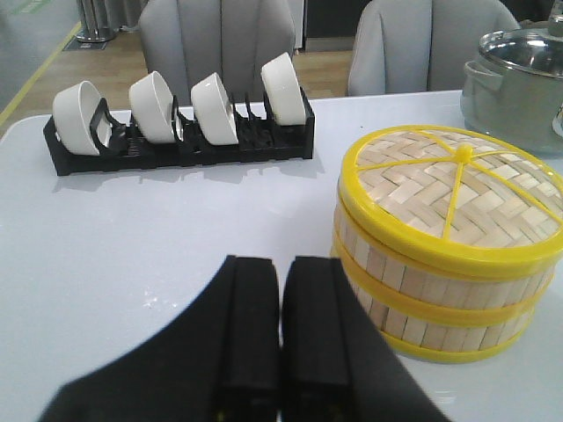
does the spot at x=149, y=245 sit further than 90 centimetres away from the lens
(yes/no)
No.
